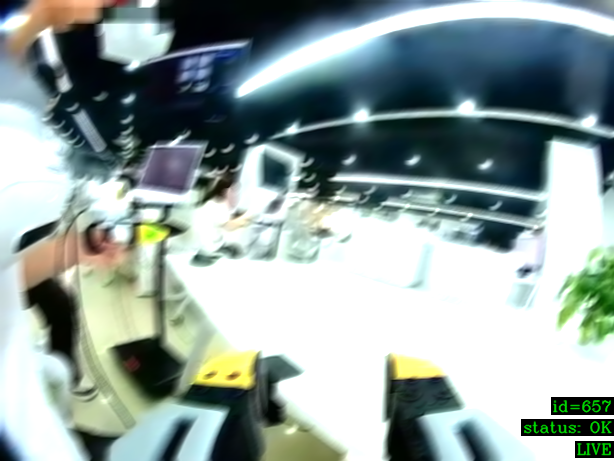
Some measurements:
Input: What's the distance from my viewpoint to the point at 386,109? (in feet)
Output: About 10.4 ft
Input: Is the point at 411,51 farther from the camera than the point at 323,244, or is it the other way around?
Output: The point at 323,244
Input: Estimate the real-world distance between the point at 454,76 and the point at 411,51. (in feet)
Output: About 1.9 ft
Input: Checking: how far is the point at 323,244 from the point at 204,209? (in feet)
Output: About 7.1 ft
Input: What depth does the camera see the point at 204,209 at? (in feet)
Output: About 6.1 ft
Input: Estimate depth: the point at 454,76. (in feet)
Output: About 6.6 ft
